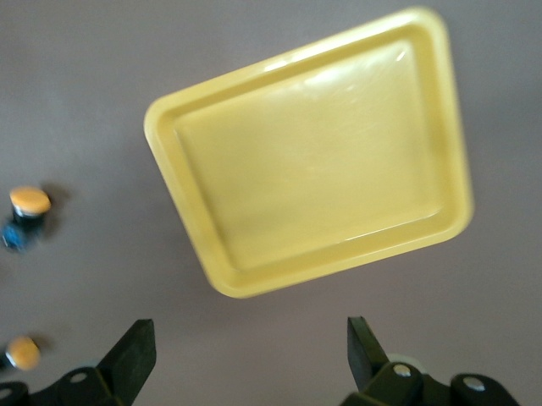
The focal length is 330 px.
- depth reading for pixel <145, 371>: 138 mm.
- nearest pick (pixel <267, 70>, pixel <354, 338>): Pixel <354, 338>.
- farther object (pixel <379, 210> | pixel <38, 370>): Pixel <38, 370>.
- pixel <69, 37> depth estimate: 358 mm.
